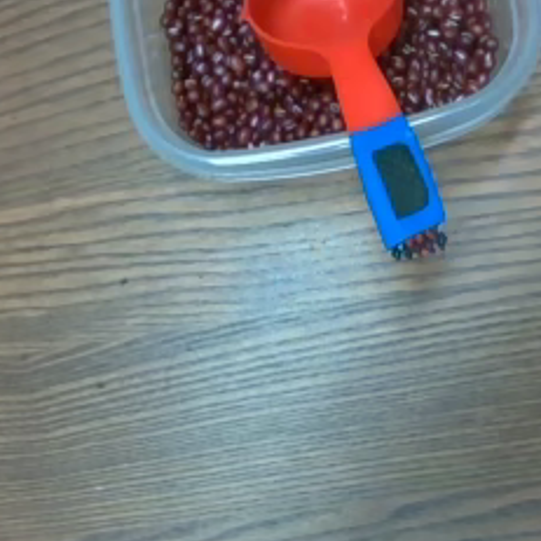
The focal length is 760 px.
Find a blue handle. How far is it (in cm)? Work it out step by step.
Location: (401, 188)
Edge pixels: (367, 193), (430, 169)
Apparent size = √((430 − 367)² + (193 − 169)²) = 67 px
Real size ≈ 2.3 cm
Distance = focal length × real size ÷ apparent size = 760 × 2.3 ÷ 67 = 26.1 cm
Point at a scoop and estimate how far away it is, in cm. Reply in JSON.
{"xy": [324, 1], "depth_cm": 33.1}
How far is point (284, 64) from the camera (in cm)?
31.6
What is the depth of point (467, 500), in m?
0.335
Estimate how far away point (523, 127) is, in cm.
34.0
